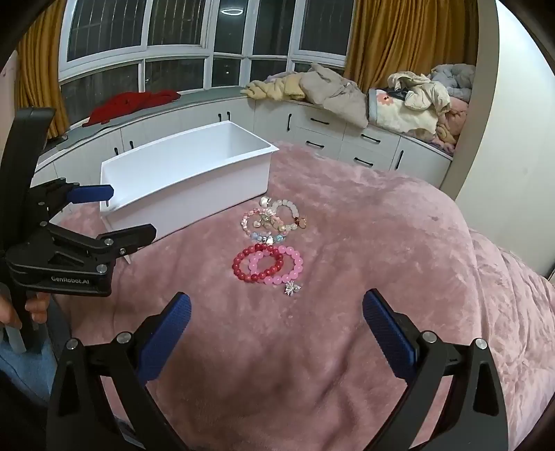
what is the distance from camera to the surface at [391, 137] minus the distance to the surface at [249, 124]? Approximately -0.41 metres.
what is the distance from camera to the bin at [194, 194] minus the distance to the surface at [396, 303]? Approximately 0.08 metres.
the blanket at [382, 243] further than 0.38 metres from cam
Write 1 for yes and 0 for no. 0
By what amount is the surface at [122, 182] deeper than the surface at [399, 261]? by 0.07 metres
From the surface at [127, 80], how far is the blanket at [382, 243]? Just about 1.77 metres.
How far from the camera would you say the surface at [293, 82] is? That's 1.20 metres.
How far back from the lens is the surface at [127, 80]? It's 0.94 metres away.
